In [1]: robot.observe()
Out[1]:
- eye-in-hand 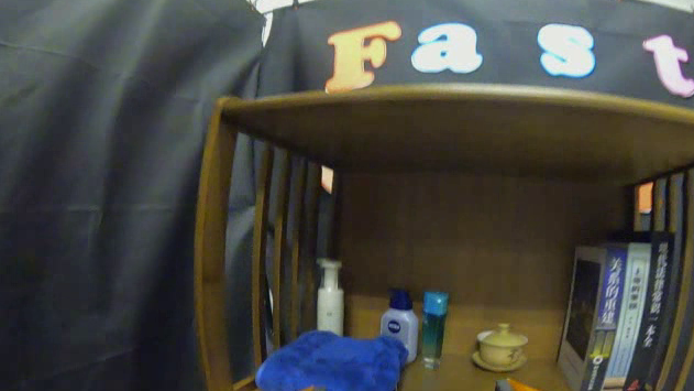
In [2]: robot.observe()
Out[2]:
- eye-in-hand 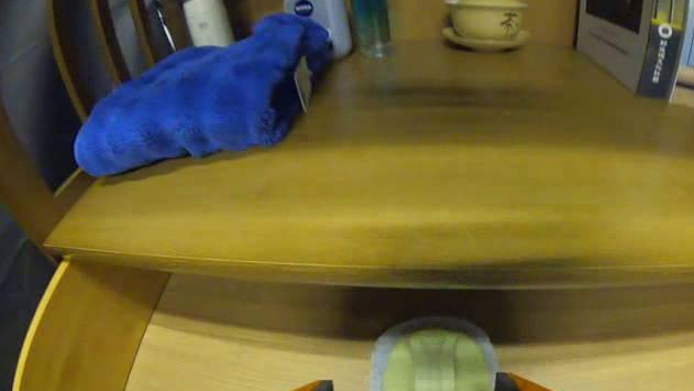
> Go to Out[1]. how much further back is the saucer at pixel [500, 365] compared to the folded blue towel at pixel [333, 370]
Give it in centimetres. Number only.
8.3
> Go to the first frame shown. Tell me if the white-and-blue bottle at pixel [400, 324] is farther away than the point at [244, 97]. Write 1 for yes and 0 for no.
0
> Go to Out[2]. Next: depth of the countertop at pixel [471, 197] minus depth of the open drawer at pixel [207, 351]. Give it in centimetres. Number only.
-10.2
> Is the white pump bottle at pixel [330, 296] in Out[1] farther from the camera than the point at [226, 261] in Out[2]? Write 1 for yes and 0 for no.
1
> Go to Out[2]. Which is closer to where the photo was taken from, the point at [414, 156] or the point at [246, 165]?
point at [414, 156]
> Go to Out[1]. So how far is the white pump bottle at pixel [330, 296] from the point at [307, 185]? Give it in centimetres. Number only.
20.9
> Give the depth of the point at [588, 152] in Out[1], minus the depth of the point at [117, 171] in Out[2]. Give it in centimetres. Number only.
15.2
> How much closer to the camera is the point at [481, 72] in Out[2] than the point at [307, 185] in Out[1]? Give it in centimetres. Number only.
29.5
